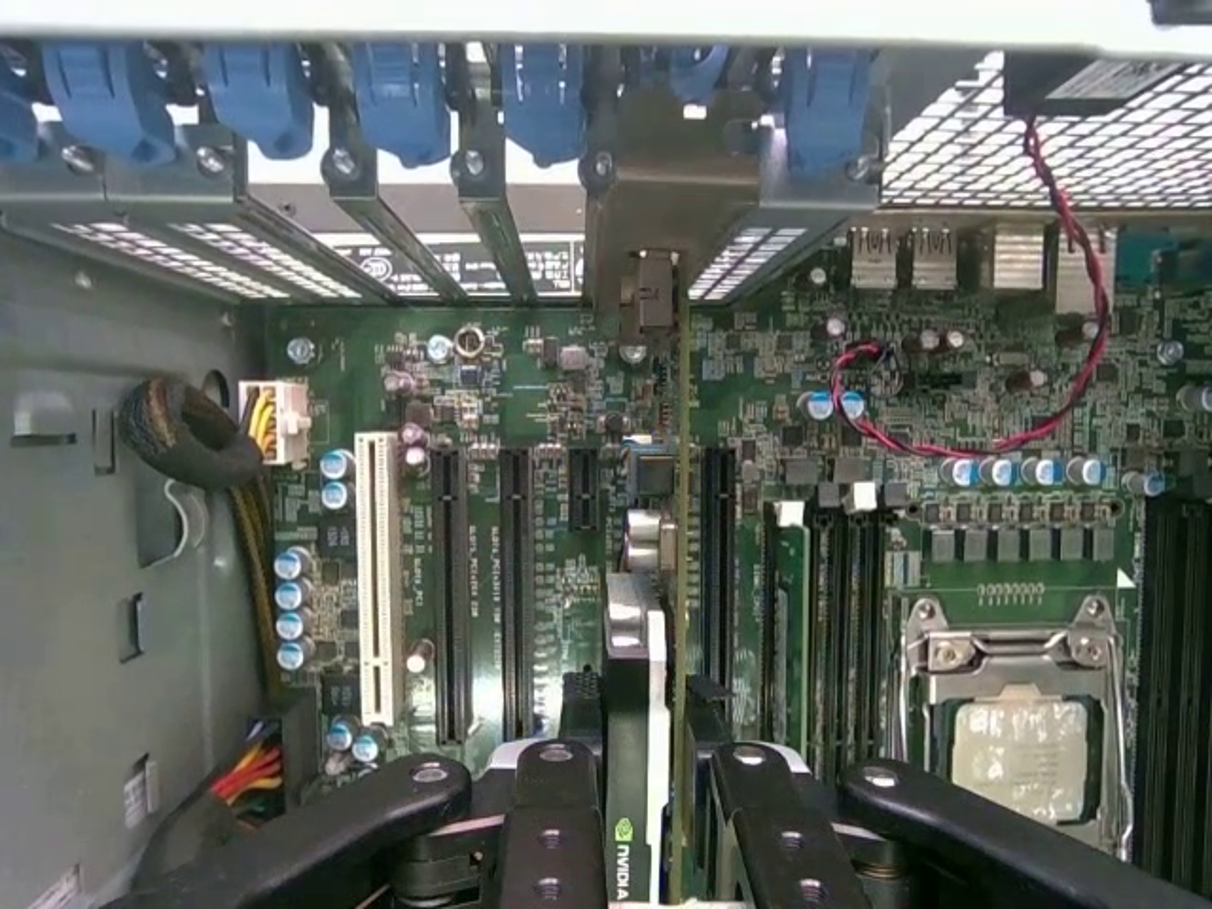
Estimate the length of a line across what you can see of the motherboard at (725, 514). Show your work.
Actual span ≈ 27.5 cm
Endpoints: (276, 473), (1145, 554)
Span in pixels = √((1145 - 276)² + (554 - 473)²) = 873 px
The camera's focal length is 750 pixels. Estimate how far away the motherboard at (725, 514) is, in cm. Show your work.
Depth = focal length × actual span / span in pixels = 750 × 27.5 / 873 = 23.6 cm
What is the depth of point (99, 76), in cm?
10.0
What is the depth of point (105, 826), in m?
0.158
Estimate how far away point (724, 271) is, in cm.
17.5
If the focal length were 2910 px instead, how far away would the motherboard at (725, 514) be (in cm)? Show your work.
Depth = focal length × actual span / span in pixels = 2910 × 27.5 / 873 = 91.7 cm
